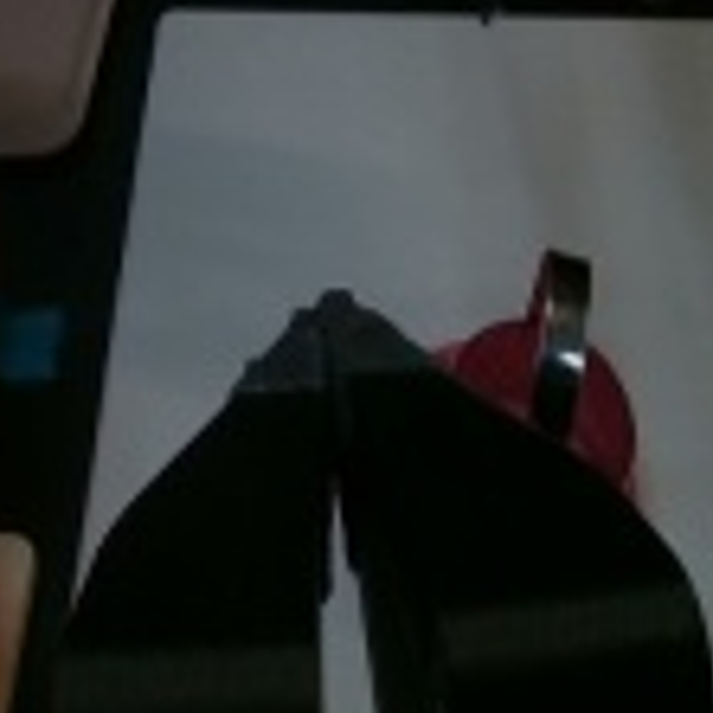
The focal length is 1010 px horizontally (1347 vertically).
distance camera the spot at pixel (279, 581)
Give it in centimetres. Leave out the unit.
8.2
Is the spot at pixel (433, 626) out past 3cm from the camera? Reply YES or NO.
YES
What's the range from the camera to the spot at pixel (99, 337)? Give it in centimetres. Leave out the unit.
35.1
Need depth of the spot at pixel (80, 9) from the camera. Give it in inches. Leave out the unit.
17.1
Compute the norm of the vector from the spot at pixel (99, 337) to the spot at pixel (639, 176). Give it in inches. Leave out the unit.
8.4
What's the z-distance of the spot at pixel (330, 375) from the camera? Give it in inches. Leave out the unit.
4.8
